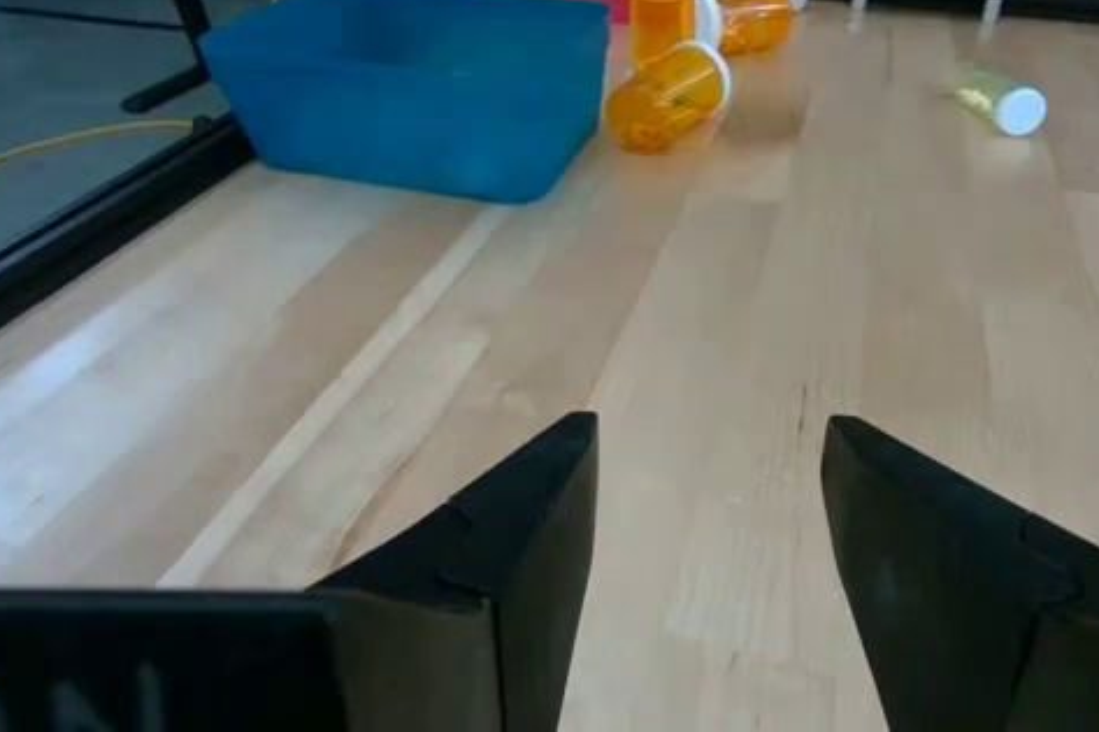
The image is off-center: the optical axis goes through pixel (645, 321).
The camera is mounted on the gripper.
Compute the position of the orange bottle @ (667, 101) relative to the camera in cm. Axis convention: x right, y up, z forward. 1.2, 12.2, 41.7
